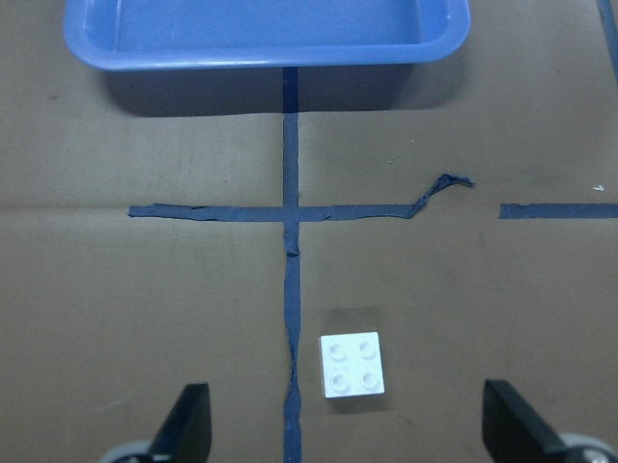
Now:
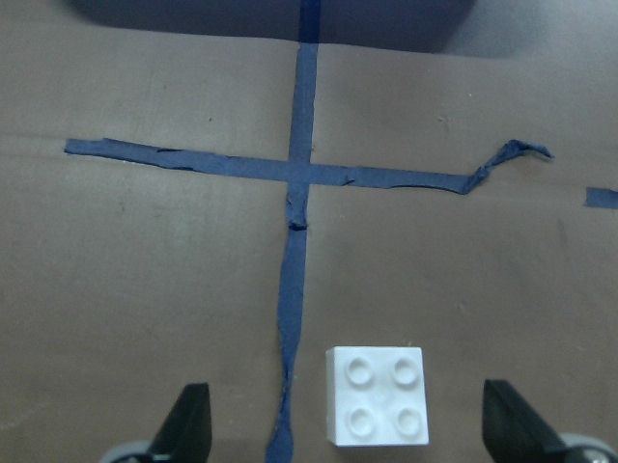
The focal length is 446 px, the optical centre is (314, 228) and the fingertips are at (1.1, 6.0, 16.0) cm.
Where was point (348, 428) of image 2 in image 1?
[332, 387]
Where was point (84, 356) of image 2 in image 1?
[161, 354]
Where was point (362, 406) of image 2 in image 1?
[340, 372]
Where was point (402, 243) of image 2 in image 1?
[366, 259]
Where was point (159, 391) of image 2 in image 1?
[213, 373]
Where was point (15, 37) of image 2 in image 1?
[81, 133]
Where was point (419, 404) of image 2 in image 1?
[377, 368]
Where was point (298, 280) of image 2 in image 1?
[296, 291]
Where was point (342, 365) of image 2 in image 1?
[326, 348]
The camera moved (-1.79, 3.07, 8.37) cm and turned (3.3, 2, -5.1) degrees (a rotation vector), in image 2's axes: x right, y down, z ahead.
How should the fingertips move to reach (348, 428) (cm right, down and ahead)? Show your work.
In image 1: (332, 387)
Lens distortion: small
Without the rotation = (332, 387) rotated by (-3.3, -2, 5.1) degrees = (301, 417)
Parallax in x = 301 - 348 = -47 px
Pixels from centre = 301 - 314 = -13 px
Depth = (focal length * move right - pixels from centre * move ahead) / parallax = (446 * (-1.79) - (-13) * 8.37) / (-47) = (-798.34 - (-108.81)) / (-47) = -689.53 / (-47) = 14.7 cm
Right of the camera = (x - centre x) * depth / focal length = (348 - 314) * 14.7 / 446 = 1.1 cm
Down from the camera = (y - centre y) * depth / focal length = (428 - 228) * 14.7 / 446 = 6.6 cm
Offset = (right, down, depth) - fingertips = (1.1, 6.6, 14.7) - (1.1, 6.0, 16.0) = (0.0, 0.6, -1.3) cm
Would closing now pinch that exact spot? yes
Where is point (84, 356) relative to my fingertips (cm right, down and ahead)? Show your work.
In image 1: (161, 354)
Lens distortion: small
Without the rotation = (161, 354) rotated by (-3.3, -2, 5.1) degrees = (128, 369)
Parallax in x = 128 - 84 = 44 px
Pixels from centre = 128 - 314 = -186 px
Depth = (focal length * move right - pixels from centre * move ahead) / parallax = (446 * (-1.79) - (-186) * 8.37) / 44 = (-798.34 - (-1556.82)) / 44 = 758.48 / 44 = 17.2 cm
Right of the camera = (x - centre x) * depth / focal length = (84 - 314) * 17.2 / 446 = -8.9 cm
Down from the camera = (y - centre y) * depth / focal length = (356 - 228) * 17.2 / 446 = 4.9 cm
Offset = (right, down, depth) - fingertips = (-8.9, 4.9, 17.2) - (1.1, 6.0, 16.0) = (-10.0, -1.1, 1.2) cm
Would closing now pinch that exact spot? no
